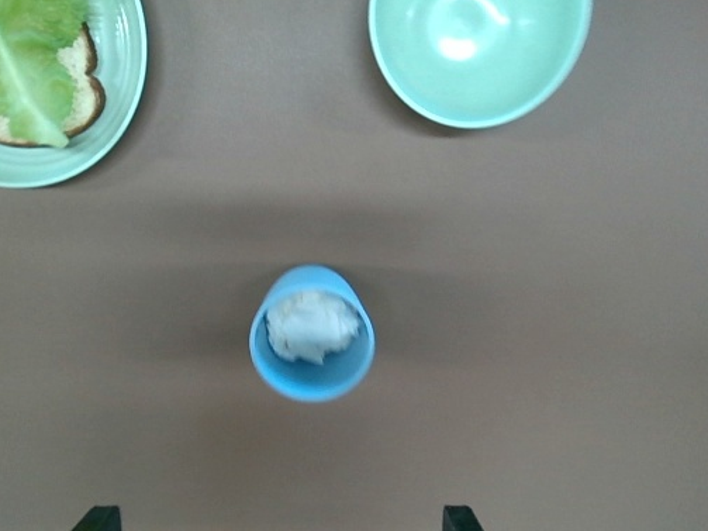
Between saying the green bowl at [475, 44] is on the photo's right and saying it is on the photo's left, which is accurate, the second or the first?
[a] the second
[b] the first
b
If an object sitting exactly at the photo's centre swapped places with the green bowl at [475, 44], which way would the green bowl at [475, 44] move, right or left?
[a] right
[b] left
b
